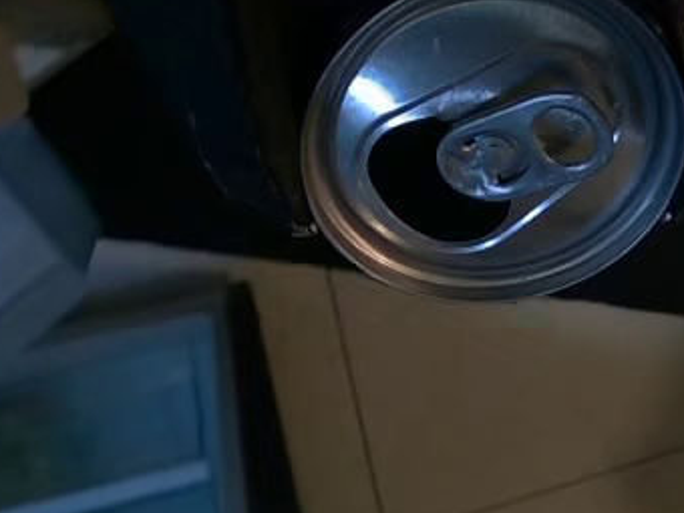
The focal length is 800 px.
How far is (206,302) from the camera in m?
0.677

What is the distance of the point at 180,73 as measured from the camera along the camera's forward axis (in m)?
0.071

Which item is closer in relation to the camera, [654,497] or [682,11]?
[682,11]

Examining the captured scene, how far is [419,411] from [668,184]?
73.5 centimetres

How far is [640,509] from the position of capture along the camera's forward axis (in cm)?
86.5

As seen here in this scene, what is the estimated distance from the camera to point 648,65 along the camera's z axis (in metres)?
0.078

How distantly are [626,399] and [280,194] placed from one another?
0.828m

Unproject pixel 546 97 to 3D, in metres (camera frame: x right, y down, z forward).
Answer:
(0.020, -0.016, 0.078)

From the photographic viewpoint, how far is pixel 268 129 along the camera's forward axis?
0.256 ft

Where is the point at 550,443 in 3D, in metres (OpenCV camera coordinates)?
(0.225, 0.202, 0.829)

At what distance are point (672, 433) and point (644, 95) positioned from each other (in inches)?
34.38

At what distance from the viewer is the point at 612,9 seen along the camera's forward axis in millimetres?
75

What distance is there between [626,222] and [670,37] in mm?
20

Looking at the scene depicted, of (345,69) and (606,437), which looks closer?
(345,69)

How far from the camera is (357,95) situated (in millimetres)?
83

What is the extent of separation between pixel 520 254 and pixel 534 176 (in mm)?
13

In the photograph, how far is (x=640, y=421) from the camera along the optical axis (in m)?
0.842

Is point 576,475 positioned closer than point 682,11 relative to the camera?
No

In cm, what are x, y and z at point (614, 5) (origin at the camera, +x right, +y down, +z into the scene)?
(2.6, -2.4, 7.5)

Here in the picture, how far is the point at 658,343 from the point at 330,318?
360 mm

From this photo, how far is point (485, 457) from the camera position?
82.1cm
